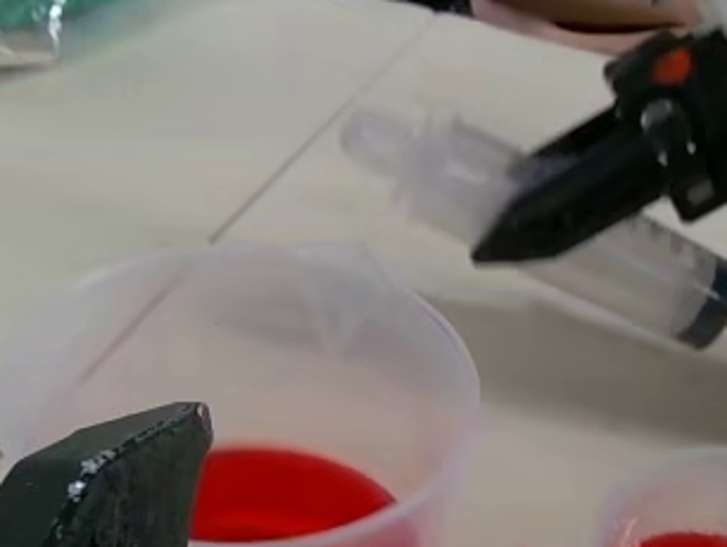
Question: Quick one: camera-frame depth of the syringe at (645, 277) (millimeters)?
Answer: 345 millimeters

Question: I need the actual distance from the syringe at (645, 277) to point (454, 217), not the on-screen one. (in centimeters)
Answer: 7.6 centimeters

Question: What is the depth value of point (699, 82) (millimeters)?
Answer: 294 millimeters

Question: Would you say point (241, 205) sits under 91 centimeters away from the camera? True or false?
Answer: true

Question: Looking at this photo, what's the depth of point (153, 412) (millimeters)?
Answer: 93 millimeters

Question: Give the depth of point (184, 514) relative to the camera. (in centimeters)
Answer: 9.2 centimeters

